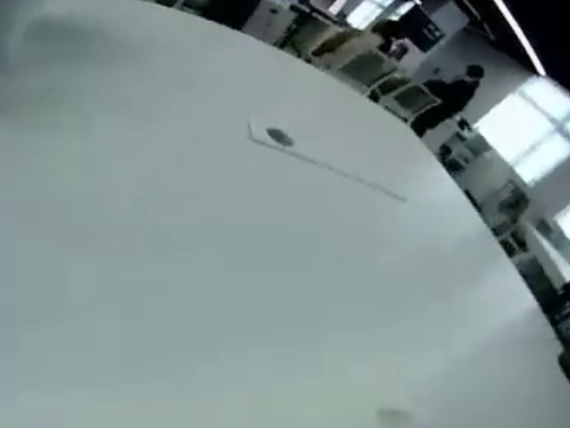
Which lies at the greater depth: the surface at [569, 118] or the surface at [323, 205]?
The surface at [569, 118]

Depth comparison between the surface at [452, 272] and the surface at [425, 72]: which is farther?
The surface at [425, 72]

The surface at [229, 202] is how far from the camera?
11.4in

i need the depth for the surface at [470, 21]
185.7in

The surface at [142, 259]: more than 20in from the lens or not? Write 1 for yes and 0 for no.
0

